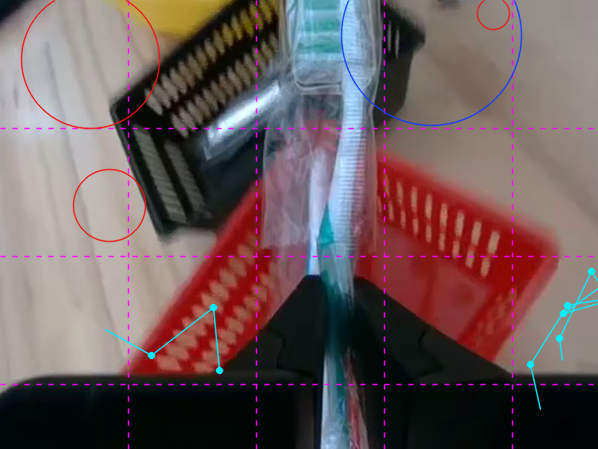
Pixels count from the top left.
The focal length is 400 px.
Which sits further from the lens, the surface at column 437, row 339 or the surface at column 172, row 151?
The surface at column 172, row 151
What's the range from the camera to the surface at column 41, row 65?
15.6 inches
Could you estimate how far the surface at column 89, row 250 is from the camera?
11.2 inches
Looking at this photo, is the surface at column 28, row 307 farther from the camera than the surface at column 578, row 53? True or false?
True
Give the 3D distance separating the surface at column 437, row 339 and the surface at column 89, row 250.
10.9 inches
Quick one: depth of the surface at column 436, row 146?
8.3 inches
